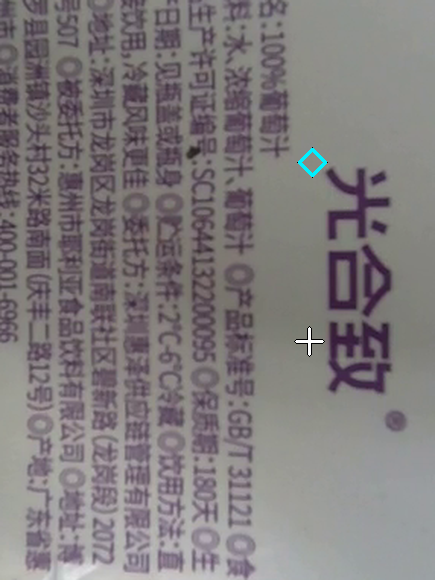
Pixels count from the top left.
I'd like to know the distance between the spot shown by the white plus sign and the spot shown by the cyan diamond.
1.5 cm.

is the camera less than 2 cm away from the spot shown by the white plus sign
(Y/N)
N.

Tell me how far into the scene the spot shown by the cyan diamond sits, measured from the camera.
5.0 cm.

